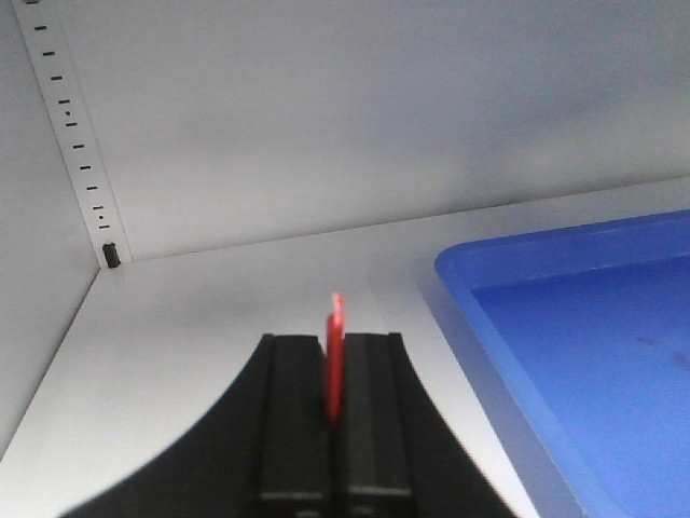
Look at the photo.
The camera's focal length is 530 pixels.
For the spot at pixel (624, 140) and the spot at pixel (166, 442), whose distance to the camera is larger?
spot at pixel (624, 140)

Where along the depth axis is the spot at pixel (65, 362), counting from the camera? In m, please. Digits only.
0.388

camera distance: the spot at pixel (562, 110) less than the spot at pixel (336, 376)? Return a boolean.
false

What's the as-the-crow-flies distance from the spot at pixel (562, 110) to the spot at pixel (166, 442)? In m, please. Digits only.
0.457

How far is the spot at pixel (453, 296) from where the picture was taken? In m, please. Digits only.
0.353

